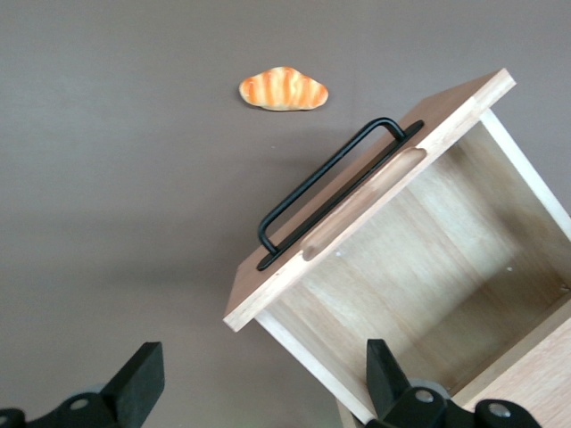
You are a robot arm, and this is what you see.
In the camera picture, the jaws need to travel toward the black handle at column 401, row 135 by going up.
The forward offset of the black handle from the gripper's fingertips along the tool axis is 157 millimeters.
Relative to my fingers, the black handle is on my right.
